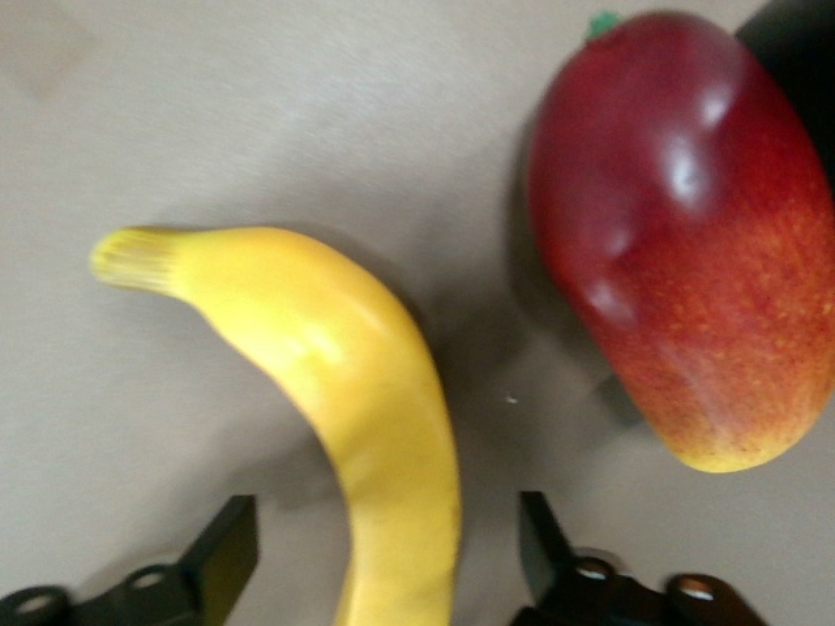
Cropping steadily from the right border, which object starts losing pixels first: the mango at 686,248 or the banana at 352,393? the mango
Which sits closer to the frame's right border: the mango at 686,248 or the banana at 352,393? the mango
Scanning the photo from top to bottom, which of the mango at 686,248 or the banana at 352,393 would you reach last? the banana
